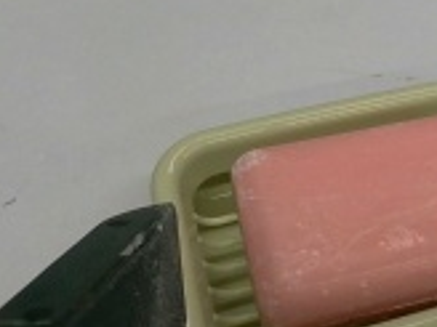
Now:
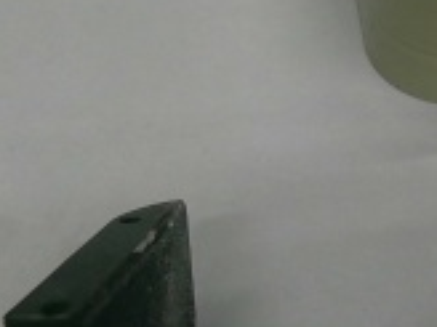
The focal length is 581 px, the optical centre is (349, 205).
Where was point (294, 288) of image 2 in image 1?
out of view
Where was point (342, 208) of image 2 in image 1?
out of view
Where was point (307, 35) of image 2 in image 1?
out of view
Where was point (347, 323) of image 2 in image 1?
out of view
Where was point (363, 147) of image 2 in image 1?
out of view
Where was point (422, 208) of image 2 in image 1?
out of view
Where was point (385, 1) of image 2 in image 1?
out of view
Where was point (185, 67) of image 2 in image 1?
out of view
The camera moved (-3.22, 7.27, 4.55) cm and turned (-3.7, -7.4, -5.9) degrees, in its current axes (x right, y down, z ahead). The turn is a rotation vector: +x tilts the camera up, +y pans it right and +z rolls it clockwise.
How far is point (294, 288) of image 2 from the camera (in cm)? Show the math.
In image 1: out of view, so can't triangulate
Depth by eye ~ 10.9 cm
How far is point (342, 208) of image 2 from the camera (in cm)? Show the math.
In image 1: out of view, so can't triangulate
Depth by eye ~ 11.7 cm
